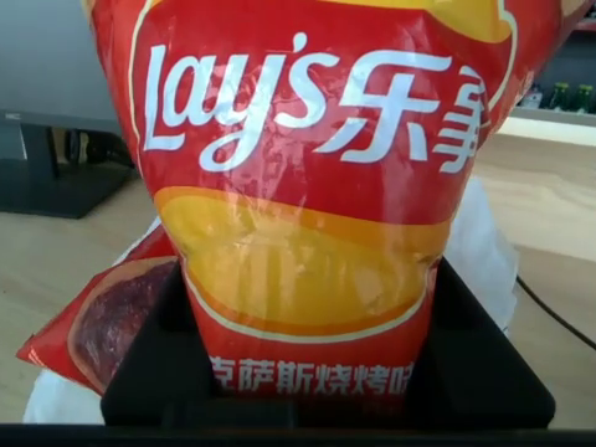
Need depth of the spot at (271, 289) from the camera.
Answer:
The camera is 65 millimeters from the spot at (271, 289).
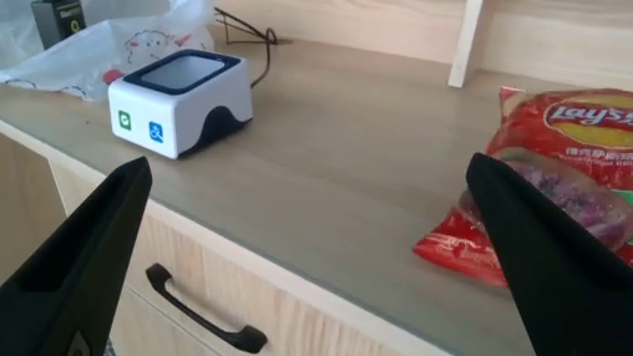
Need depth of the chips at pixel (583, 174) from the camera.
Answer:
The camera is 240 millimeters from the chips at pixel (583, 174).
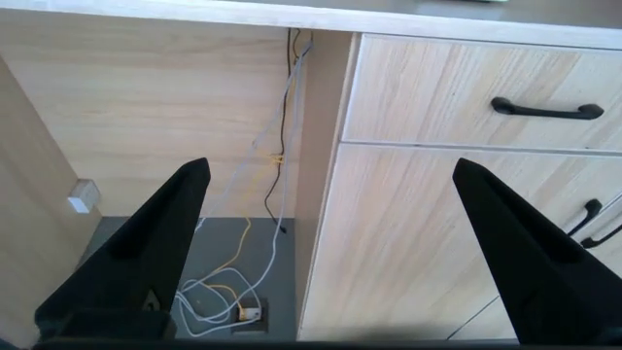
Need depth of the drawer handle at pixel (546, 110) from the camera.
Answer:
The camera is 344 millimeters from the drawer handle at pixel (546, 110).
